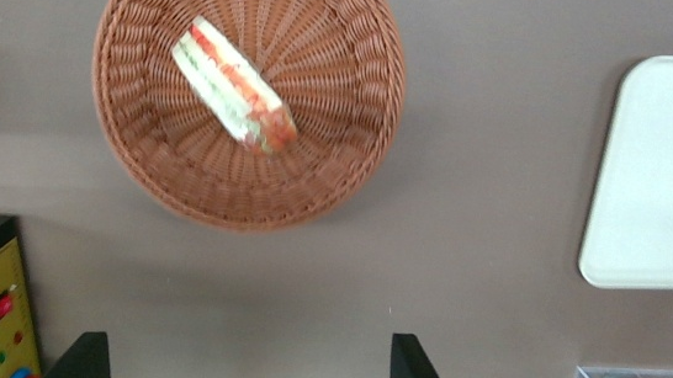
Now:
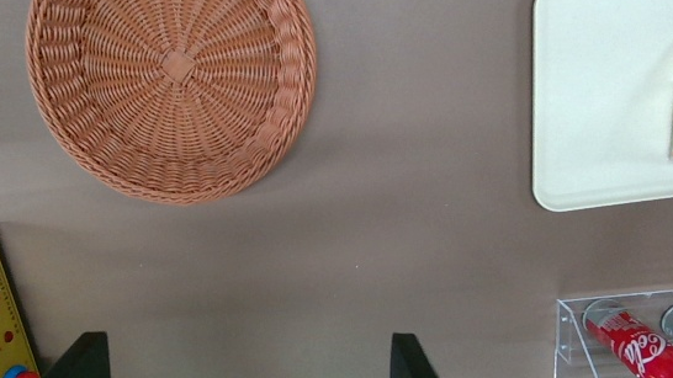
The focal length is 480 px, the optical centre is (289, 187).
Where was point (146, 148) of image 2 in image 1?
[198, 163]
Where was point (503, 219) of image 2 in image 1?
[543, 285]
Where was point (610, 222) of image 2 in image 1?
[645, 301]
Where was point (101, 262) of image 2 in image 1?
[126, 271]
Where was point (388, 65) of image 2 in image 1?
[465, 119]
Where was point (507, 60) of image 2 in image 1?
[582, 133]
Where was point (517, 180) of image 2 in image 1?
[565, 249]
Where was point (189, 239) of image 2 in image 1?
[224, 260]
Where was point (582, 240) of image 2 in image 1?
[614, 315]
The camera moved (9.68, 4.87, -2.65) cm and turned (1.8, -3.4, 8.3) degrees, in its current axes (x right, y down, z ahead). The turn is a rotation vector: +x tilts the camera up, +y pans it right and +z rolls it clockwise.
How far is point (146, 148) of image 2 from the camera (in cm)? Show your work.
In image 1: (198, 163)
Lens distortion: small
Without the rotation = (198, 163) rotated by (-1.8, 3.4, -8.3) degrees = (226, 189)
Disparity in x = 226 - 146 = 80 px
Pixels from centre = 226 - 289 = -63 px
Depth = (focal length · move right - pixels from centre · move ahead) / disparity = (480 · 9.68 - (-63) · (-2.65)) / 80 = (4646.4 - 166.95) / 80 = 4479.45 / 80 = 56.0 cm
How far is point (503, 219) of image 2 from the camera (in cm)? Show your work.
In image 1: (543, 285)
Lens distortion: small
Without the rotation = (543, 285) rotated by (-1.8, 3.4, -8.3) degrees = (596, 263)
Disparity in x = 596 - 503 = 93 px
Pixels from centre = 596 - 289 = 307 px
Depth = (focal length · move right - pixels from centre · move ahead) / disparity = (480 · 9.68 - 307 · (-2.65)) / 93 = (4646.4 - (-813.55)) / 93 = 5459.95 / 93 = 58.7 cm
